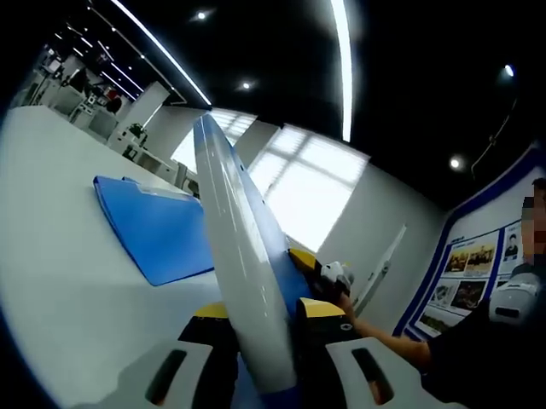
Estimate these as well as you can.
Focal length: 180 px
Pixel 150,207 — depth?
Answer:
29 cm
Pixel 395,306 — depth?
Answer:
173 cm
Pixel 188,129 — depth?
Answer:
411 cm
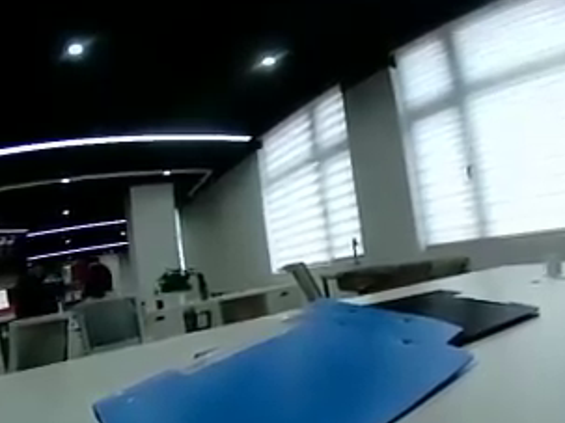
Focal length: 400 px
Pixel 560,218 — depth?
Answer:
202 cm
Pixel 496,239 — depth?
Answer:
242 cm
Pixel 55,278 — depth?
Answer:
598 cm
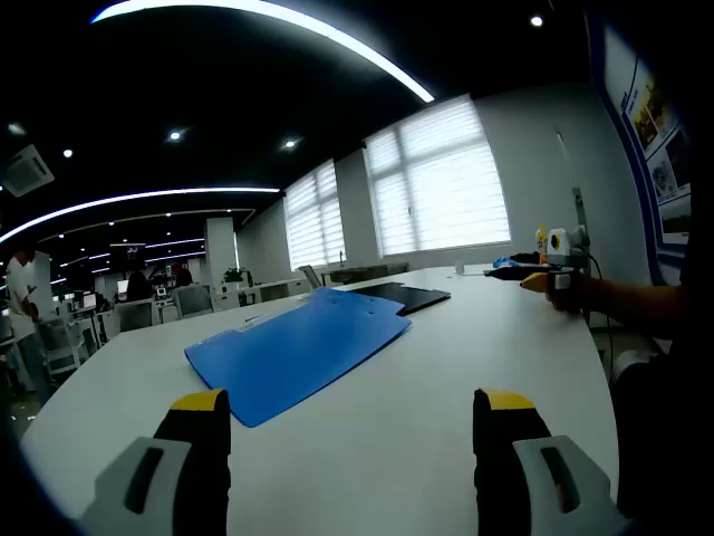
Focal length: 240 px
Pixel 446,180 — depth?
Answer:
230 cm
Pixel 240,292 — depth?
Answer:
316 cm
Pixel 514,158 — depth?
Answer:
168 cm
